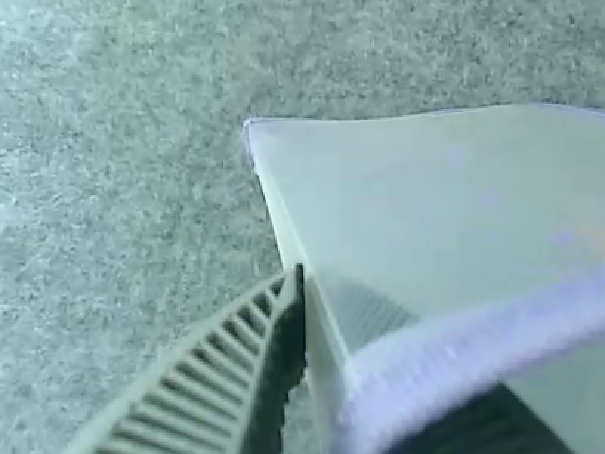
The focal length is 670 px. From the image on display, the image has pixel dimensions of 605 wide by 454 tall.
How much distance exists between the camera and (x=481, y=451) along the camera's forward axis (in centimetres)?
8.1

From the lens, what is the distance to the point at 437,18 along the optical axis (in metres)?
0.295

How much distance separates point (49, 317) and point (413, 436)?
0.703 feet

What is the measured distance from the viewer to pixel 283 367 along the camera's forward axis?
11.2cm

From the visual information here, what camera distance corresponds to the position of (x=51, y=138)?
0.923 feet

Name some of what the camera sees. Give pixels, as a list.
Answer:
- pouch (478, 207)

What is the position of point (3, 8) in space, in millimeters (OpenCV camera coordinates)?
(-127, -93, 291)

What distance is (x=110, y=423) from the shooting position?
0.092 meters

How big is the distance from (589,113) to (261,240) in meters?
0.156

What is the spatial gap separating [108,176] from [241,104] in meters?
0.062

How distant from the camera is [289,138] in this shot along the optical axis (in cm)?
26.5

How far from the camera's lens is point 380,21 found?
29.4 centimetres

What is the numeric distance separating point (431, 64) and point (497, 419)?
229 mm

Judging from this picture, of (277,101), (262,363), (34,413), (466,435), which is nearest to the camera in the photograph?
(466,435)

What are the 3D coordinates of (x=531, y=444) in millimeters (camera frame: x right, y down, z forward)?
(28, 26, 81)

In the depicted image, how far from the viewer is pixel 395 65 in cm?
29.0

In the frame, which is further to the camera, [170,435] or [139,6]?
[139,6]

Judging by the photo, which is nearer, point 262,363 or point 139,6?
point 262,363
